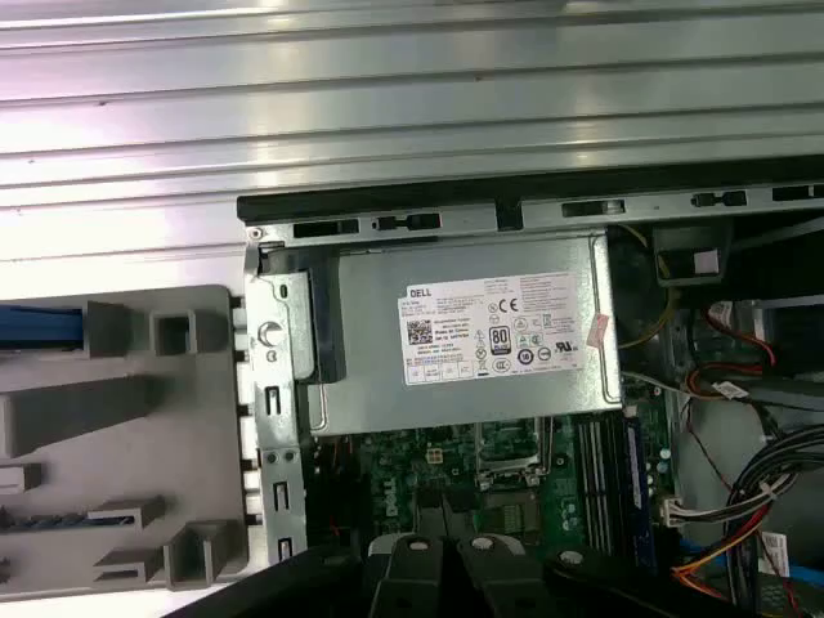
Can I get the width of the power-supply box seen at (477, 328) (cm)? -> It measures about 7.9 cm.
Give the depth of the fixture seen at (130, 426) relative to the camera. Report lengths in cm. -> Its depth is about 36.2 cm.
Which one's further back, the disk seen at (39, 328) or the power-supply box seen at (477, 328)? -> Looks like the disk.
